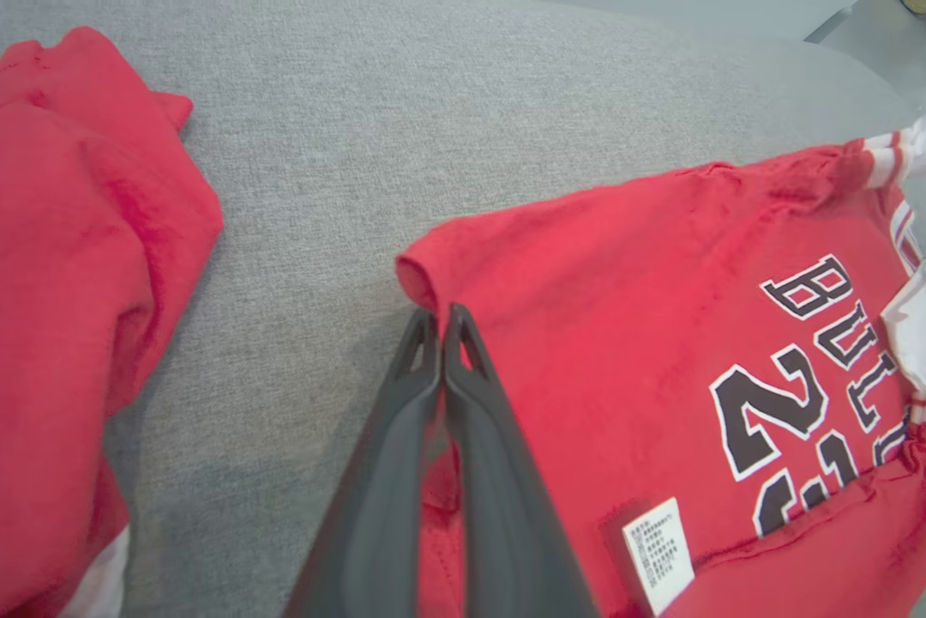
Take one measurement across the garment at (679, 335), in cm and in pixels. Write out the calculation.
Real span ~ 16.0 cm
Edges: (645, 179), (730, 560)
Apparent span = sqrt((730 - 645)**2 + (560 - 179)**2) = 390 px
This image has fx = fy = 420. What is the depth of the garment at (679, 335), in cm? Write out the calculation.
Depth = focal length * real span / apparent span = 420 * 16.0 / 390 = 17.2 cm
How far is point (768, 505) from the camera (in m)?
0.165
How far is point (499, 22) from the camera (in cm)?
23.9
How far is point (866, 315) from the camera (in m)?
0.229
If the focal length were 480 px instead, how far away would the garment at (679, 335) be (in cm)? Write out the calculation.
Depth = focal length * real span / apparent span = 480 * 16.0 / 390 = 19.7 cm
